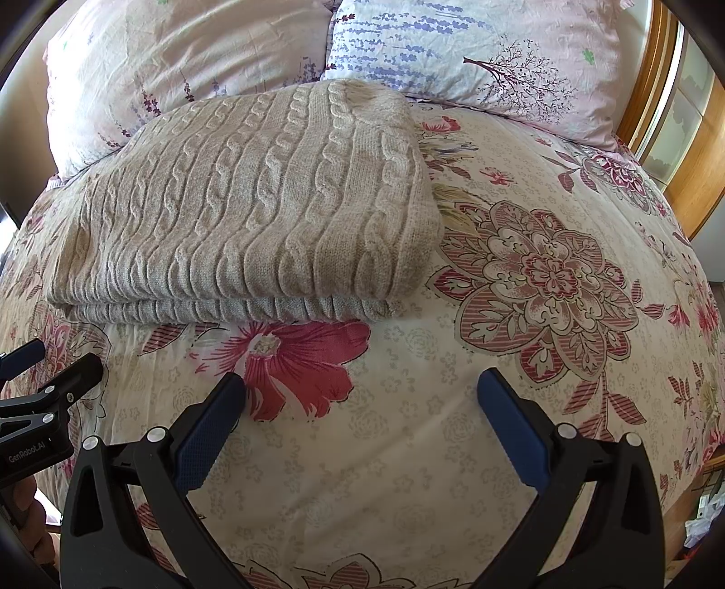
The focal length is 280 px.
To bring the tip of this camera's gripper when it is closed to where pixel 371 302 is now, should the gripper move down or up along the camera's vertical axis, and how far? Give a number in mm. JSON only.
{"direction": "up", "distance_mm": 33}

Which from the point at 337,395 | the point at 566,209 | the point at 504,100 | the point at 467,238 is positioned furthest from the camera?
the point at 504,100

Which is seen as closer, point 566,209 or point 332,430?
point 332,430

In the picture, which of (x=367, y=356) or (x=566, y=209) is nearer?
(x=367, y=356)

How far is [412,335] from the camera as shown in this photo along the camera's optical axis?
4.67 inches

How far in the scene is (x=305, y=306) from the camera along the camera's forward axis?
0.366 ft

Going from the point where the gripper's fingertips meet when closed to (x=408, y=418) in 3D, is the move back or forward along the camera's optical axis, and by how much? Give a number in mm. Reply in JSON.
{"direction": "back", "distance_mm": 30}

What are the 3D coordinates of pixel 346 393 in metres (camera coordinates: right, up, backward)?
(-0.006, -0.040, -0.107)

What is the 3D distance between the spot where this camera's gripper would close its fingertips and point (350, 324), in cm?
2.4

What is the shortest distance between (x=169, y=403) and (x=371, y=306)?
10.4 centimetres

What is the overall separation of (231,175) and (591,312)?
0.213 m

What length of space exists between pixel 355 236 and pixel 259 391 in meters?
0.075

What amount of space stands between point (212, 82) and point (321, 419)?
0.365 meters

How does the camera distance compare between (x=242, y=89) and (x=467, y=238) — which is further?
(x=242, y=89)

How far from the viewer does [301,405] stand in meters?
0.105

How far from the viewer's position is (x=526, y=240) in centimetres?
15.3

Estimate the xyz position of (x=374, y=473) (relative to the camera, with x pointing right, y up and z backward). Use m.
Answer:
(0.005, -0.066, -0.088)

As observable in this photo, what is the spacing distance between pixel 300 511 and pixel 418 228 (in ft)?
0.374

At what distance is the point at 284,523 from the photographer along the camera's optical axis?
0.076 metres

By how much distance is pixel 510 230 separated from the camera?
0.158 m

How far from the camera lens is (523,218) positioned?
16.5cm

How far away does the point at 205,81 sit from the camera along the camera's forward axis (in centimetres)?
22.0

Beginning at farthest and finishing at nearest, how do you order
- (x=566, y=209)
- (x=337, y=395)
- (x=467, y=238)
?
(x=566, y=209)
(x=467, y=238)
(x=337, y=395)

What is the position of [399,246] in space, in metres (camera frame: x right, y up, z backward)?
(0.013, 0.016, -0.093)

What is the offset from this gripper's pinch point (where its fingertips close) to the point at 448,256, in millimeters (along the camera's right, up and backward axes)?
(46, 57, -17)

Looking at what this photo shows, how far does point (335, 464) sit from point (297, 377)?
4.0 centimetres

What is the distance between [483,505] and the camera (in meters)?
0.078
